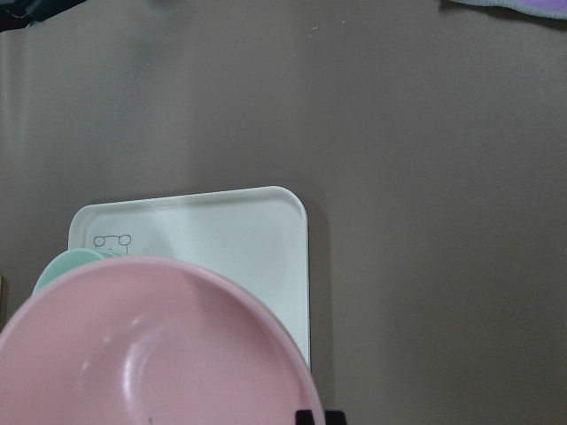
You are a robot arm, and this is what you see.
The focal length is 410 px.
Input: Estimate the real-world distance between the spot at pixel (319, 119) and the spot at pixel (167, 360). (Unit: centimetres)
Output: about 25.3 cm
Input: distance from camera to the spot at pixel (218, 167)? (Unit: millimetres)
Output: about 417 mm
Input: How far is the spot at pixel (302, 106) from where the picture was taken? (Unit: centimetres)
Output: about 38.2 cm
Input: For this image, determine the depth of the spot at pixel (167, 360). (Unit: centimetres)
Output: about 19.2 cm
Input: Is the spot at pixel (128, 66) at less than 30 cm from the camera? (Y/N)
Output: N
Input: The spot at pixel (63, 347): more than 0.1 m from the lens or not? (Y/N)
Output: Y
